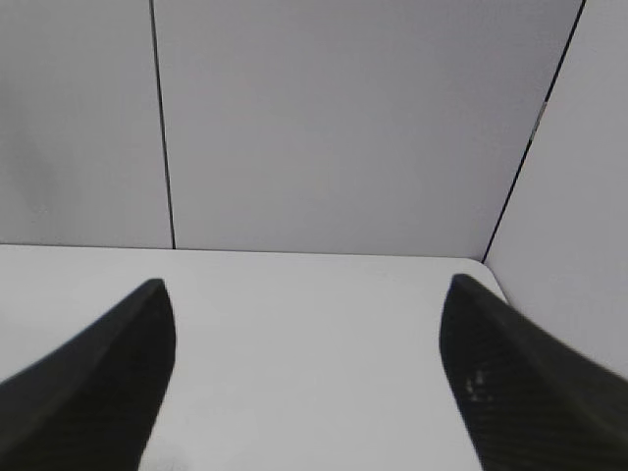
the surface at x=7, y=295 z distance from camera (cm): 50.3
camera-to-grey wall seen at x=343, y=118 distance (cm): 50.5
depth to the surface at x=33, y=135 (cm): 50.4
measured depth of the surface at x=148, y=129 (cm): 50.4
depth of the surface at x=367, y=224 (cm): 58.2
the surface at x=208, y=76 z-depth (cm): 47.5
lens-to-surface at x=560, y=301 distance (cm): 47.7
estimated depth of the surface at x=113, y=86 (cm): 47.7
